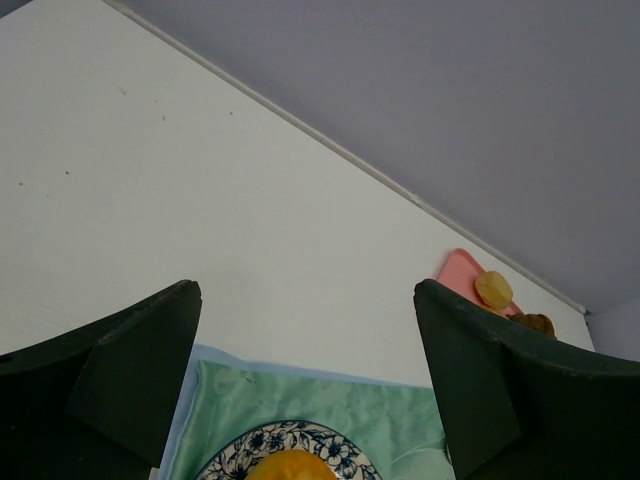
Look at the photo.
Prompt: From the camera, how far is the spot at pixel (400, 81)? Roughly is fine.
Response: 571 mm

Prompt: Report the depth value at the plate near (249, 444). Roughly is fine.
Response: 314 mm

